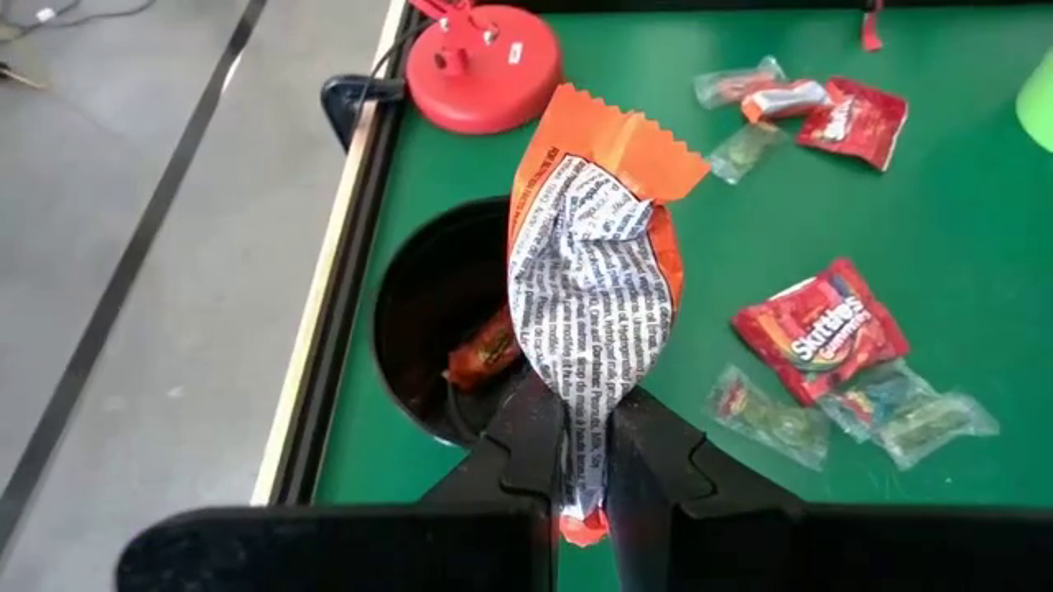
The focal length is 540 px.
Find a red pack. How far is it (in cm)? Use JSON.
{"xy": [820, 331], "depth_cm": 36.5}
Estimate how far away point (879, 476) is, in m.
0.335
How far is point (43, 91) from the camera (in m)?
1.848
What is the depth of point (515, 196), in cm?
9.6
